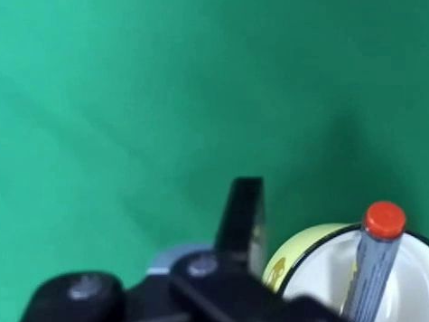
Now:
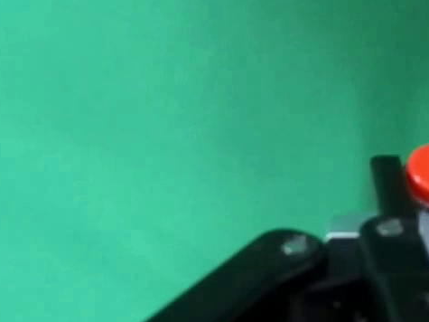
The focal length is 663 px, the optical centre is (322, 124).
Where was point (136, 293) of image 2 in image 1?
out of view
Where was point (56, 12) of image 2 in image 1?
out of view
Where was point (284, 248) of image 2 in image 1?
on the gripper
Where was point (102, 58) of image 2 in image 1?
out of view
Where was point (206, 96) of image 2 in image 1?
out of view
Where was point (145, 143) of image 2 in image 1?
out of view
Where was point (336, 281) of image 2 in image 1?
on the gripper
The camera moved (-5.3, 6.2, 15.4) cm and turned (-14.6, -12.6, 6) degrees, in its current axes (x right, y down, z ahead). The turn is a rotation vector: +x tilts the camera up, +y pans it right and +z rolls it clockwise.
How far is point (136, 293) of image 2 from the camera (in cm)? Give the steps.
Same point in image 1: out of view, so can't triangulate
Depth by eye ≈ 24.3 cm
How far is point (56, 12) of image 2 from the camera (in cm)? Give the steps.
Same point in image 1: out of view, so can't triangulate
Depth by eye ≈ 22.8 cm
